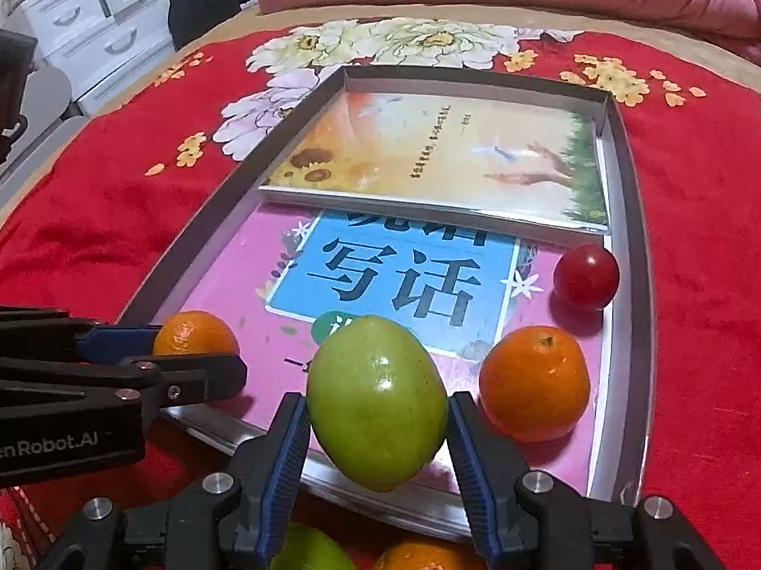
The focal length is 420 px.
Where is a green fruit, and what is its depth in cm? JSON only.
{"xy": [377, 397], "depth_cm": 10.0}
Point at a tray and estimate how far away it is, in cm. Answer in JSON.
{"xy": [634, 228], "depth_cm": 17.5}
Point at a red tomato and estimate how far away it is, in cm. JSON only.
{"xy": [586, 276], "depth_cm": 16.0}
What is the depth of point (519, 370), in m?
0.129
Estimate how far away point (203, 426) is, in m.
0.152
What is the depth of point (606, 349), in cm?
16.3
